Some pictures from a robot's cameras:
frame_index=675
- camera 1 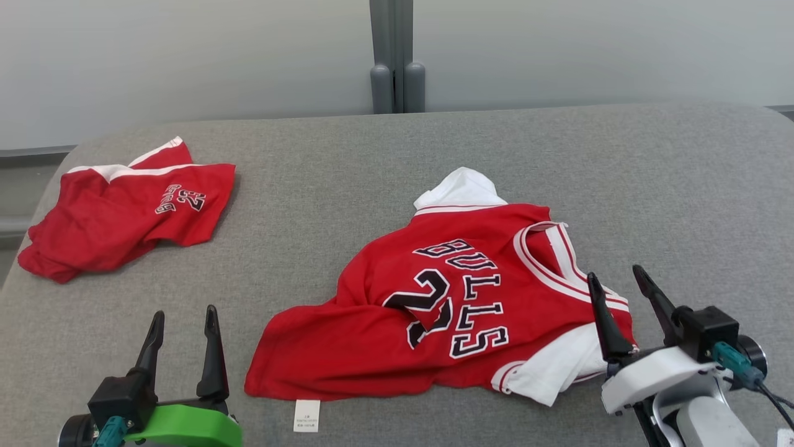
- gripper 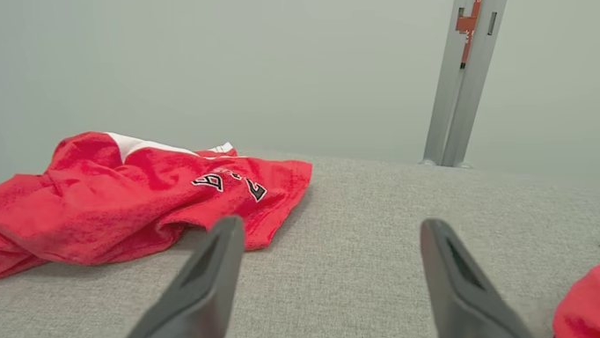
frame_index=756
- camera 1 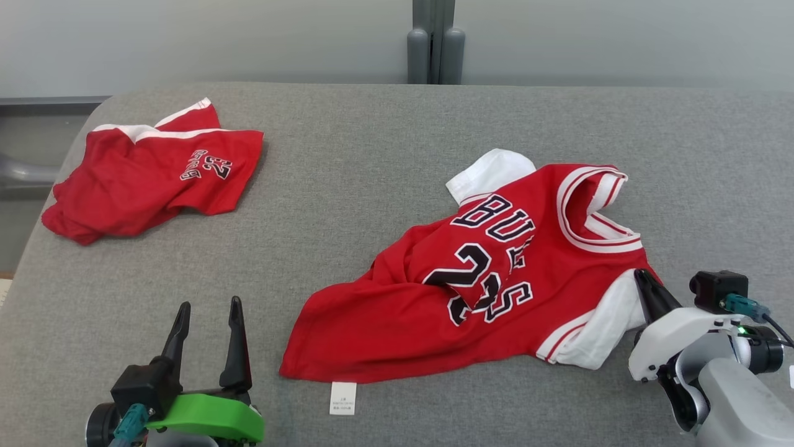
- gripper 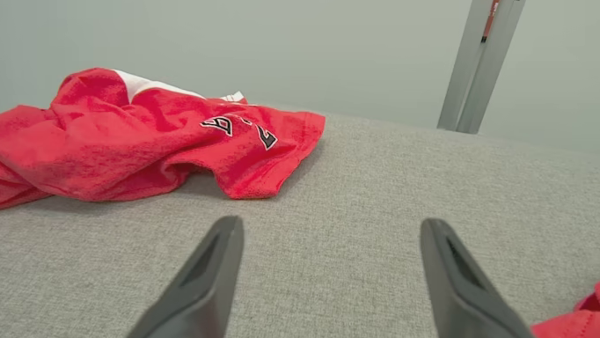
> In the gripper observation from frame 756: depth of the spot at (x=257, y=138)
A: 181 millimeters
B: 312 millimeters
B
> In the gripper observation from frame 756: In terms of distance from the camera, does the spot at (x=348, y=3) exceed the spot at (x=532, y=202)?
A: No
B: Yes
B
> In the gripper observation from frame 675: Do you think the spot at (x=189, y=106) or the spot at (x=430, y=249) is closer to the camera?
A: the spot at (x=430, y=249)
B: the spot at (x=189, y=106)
A
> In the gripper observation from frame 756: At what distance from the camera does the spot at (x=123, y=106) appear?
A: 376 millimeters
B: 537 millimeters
A
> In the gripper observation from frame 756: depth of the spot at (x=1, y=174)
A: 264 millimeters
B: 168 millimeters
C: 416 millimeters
A
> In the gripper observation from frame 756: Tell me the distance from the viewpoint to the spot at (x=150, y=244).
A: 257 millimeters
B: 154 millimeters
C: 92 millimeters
A
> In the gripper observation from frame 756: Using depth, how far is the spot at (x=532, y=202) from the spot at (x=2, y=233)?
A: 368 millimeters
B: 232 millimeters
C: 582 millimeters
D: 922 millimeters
A
